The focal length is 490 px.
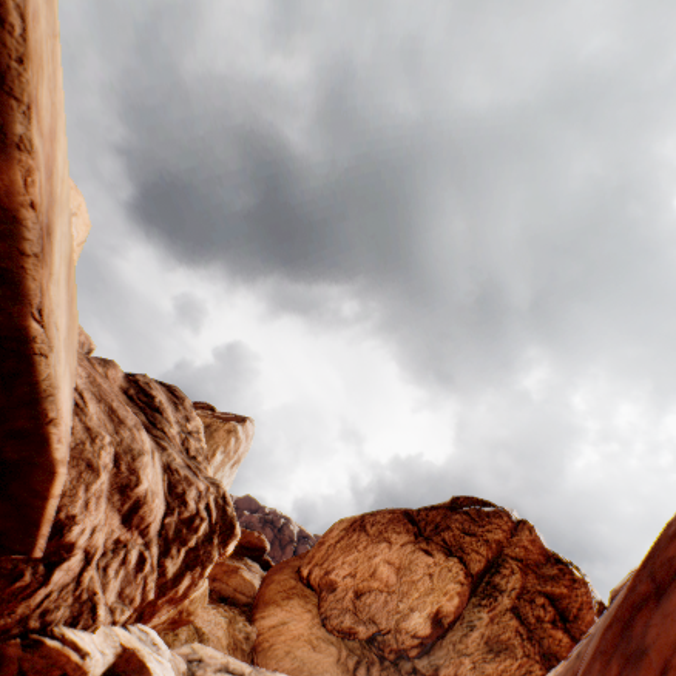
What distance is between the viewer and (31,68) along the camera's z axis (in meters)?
1.04

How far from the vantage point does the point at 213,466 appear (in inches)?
1601

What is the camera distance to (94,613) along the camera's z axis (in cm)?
1565

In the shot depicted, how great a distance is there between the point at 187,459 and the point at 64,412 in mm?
23781

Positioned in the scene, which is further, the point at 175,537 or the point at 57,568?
the point at 175,537

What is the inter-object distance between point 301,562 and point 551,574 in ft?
65.9

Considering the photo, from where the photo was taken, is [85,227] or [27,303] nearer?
[27,303]

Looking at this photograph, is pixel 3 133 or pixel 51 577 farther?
pixel 51 577

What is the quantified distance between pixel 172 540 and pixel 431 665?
20.6 metres

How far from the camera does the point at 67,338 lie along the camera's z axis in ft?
5.71

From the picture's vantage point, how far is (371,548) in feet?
116

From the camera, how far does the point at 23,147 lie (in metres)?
1.07

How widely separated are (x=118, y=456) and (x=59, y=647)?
609 cm

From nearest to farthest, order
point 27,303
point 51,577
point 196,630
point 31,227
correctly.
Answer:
point 31,227 → point 27,303 → point 51,577 → point 196,630

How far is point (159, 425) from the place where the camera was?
23.5 metres

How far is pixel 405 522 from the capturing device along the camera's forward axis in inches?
1475

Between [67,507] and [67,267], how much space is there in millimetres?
15850

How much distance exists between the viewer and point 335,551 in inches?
1457

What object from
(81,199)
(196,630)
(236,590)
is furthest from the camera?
(236,590)

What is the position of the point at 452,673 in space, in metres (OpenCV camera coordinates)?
(7.40, 21.66, 29.17)

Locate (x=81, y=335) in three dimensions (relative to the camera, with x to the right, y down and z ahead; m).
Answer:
(-12.70, 0.10, 25.61)

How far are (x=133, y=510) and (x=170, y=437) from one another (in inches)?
227

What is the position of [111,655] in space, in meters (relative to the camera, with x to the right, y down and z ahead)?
(-7.36, 10.43, 15.59)
